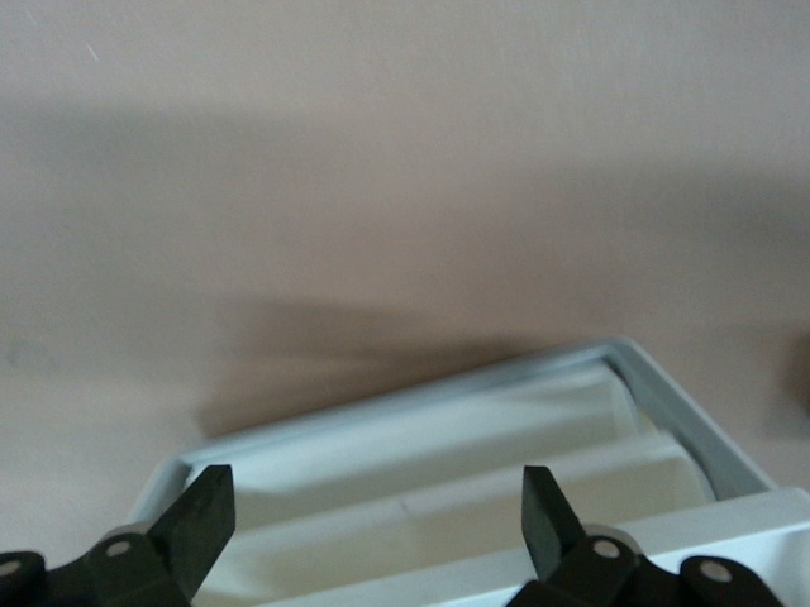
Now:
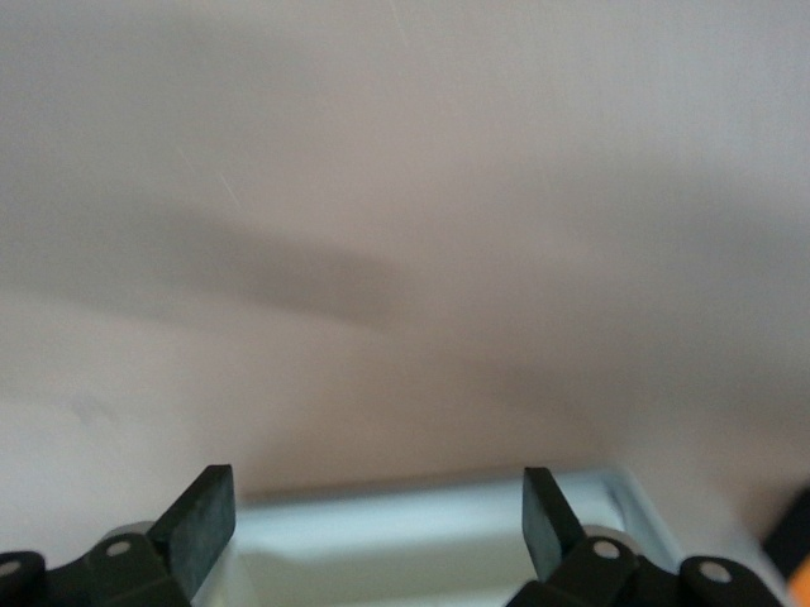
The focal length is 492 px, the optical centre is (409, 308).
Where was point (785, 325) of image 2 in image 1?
[784, 102]
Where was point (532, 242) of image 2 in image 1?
[440, 44]
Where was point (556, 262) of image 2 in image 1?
[476, 66]
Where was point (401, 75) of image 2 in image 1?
out of view
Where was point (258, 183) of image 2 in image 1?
[113, 29]
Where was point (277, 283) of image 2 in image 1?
[168, 155]
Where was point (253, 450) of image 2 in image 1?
[198, 372]
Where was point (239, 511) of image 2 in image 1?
[199, 446]
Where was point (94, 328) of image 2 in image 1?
out of view
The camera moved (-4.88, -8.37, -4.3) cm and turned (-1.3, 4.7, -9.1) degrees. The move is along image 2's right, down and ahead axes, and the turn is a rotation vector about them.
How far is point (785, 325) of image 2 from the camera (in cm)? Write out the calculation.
Same point in image 1: (784, 102)
Lens distortion: small
With the camera's turn undone = (784, 102) rotated by (1.3, -4.7, 9.1) degrees = (753, 157)
Shift in y = 157 − 325 = -168 px
Pixels from centre = 157 − 308 = -151 px
Depth = (focal length × move down − pixels from centre × move ahead) / shift = (492 × (-8.37) − (-151) × (-4.3)) / (-168) = (-4118.04 − 649.3) / (-168) = -4767.34 / (-168) = 28.4 cm
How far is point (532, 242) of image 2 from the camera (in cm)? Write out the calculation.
Same point in image 1: (440, 44)
Lens distortion: small
With the camera's turn undone = (440, 44) rotated by (1.3, -4.7, 9.1) degrees = (442, 36)
Shift in y = 36 − 242 = -206 px
Pixels from centre = 36 − 308 = -272 px
Depth = (focal length × move down − pixels from centre × move ahead) / shift = (492 × (-8.37) − (-272) × (-4.3)) / (-206) = (-4118.04 − 1169.6) / (-206) = -5287.64 / (-206) = 25.7 cm
